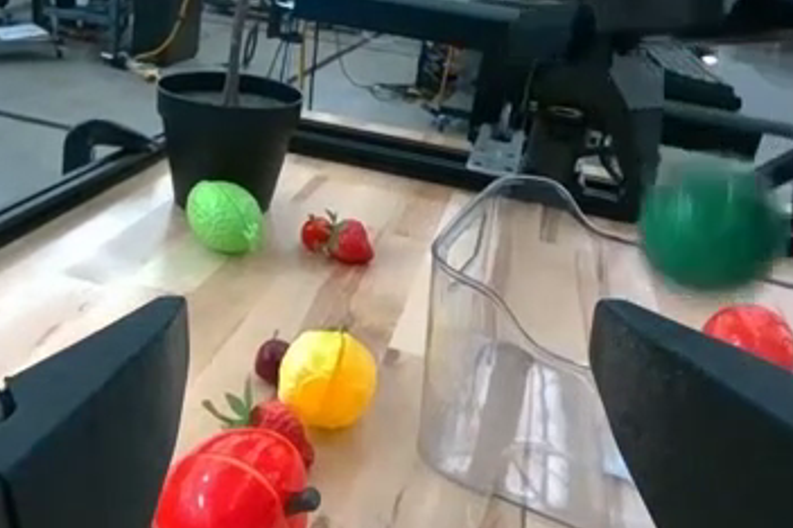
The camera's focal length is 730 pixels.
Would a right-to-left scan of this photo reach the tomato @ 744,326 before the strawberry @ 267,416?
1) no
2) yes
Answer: 2)
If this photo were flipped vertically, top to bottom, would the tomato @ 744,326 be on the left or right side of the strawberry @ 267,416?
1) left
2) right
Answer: 2)
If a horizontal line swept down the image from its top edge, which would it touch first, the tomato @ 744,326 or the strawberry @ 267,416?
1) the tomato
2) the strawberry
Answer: 1)
